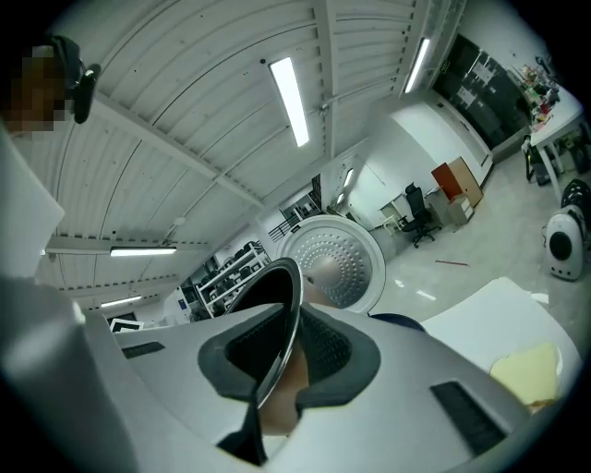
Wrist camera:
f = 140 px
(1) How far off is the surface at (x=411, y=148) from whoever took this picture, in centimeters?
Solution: 200.9 centimeters
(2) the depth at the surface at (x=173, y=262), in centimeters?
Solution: 309.9 centimeters
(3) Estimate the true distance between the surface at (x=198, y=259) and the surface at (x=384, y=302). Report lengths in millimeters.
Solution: 4610 millimeters
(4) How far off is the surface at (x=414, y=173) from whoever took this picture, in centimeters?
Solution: 232.0 centimeters
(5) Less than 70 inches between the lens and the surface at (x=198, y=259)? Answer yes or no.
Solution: No
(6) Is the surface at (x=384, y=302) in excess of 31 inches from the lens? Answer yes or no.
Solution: Yes
